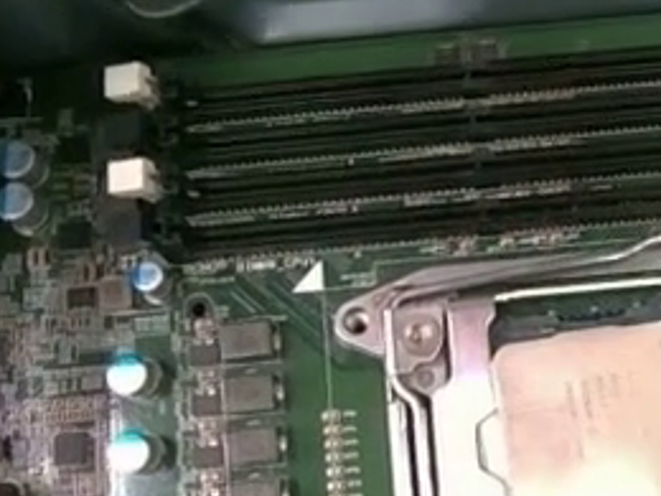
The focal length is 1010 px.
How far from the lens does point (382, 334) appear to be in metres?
0.201

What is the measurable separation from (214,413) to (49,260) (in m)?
0.048

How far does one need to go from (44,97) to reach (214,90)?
3.9cm

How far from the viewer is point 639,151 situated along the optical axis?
0.668 ft

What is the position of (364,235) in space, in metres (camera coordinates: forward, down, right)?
(0.206, -0.002, 0.007)

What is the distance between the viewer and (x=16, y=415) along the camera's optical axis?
0.685ft

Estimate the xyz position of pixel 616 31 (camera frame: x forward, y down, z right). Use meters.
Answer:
(0.213, -0.047, 0.062)

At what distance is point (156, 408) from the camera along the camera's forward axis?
0.206 m

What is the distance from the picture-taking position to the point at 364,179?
209 mm

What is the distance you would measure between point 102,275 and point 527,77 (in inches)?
3.81

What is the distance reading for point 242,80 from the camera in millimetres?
221

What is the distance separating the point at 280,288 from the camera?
0.209 meters

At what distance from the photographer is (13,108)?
0.227 meters

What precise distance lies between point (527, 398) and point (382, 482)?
0.033 meters

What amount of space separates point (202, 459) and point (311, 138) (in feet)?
0.224

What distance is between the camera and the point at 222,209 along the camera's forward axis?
0.212m

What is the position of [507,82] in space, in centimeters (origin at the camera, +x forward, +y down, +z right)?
(20.9, -3.4, 3.7)

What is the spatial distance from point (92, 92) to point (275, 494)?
9.6 cm
